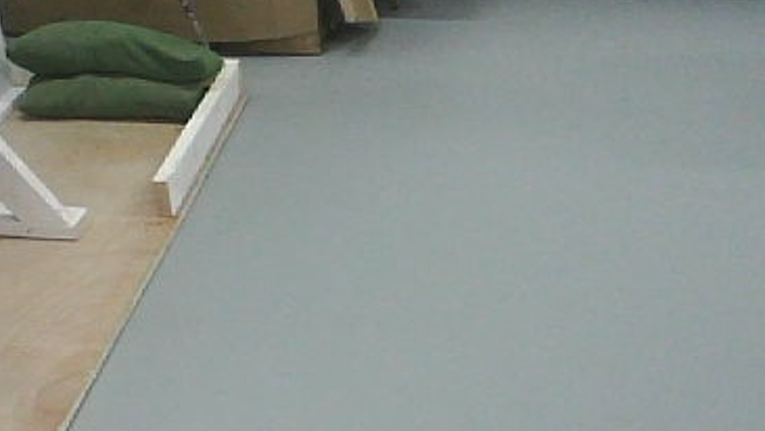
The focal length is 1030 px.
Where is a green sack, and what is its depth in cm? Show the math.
Pixel: (59, 49)
Edges: (9, 45), (218, 56)
Size in the image = sqrt((218 - 9)**2 + (56 - 45)**2) = 209 px
Real size ~ 47.4 cm
Distance = focal length * real size / size in the image = 1030 * 47.4 / 209 = 233.6 cm
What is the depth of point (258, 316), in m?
1.763
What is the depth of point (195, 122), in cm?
221.6
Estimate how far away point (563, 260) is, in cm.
190.7
